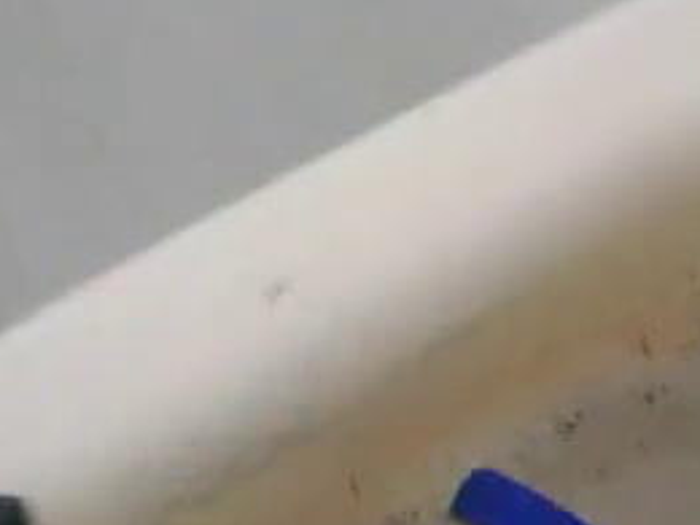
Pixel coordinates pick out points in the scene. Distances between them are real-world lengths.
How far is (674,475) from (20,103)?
0.22 m

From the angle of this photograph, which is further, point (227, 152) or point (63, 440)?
point (227, 152)

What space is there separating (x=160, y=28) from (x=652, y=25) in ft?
0.68

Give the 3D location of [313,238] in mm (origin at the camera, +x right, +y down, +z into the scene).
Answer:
(-6, -4, 235)

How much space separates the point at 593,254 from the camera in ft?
0.98

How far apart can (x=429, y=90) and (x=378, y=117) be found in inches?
0.74

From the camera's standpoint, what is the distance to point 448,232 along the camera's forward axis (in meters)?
0.26

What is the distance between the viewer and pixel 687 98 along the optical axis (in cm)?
25.9

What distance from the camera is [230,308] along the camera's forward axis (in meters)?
0.23

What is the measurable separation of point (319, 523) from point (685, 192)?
0.11 meters

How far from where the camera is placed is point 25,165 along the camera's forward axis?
15.11 inches

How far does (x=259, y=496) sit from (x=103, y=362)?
78 mm

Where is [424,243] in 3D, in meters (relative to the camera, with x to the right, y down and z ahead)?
(0.014, -0.004, 0.255)

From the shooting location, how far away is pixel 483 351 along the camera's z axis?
0.31 m

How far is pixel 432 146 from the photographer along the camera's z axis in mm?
238

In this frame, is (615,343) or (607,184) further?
(615,343)

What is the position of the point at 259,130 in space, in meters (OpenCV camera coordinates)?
(-0.026, -0.039, 0.391)

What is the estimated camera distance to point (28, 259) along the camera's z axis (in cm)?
36.6

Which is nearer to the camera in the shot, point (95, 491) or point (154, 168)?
point (95, 491)

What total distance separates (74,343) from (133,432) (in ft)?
0.09

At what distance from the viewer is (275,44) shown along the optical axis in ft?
1.34
